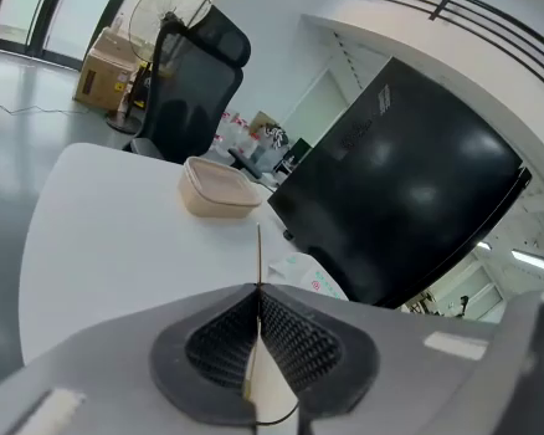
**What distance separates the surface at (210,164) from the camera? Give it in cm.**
35.8 cm

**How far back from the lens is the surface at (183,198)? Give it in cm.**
30.3 cm

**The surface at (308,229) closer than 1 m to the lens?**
Yes

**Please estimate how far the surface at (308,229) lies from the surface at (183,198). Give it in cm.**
27.6 cm

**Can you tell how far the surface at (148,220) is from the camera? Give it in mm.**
230 mm

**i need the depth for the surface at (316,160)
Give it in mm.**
408 mm

